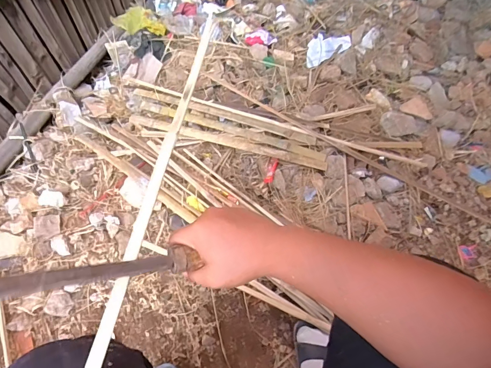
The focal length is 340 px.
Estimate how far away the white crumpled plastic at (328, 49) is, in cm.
113.6
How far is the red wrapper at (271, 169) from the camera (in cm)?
92.0
